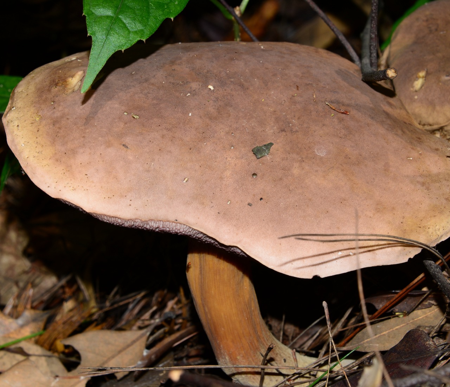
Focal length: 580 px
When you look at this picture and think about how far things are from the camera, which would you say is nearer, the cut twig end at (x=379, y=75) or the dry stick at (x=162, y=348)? the cut twig end
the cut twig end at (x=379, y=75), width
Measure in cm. ~0.4 centimeters
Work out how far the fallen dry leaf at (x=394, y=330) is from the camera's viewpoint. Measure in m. ~0.211 meters
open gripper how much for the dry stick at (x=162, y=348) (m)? ~0.005 meters
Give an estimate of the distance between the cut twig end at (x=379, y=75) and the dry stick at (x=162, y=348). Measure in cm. ~13.5 centimeters
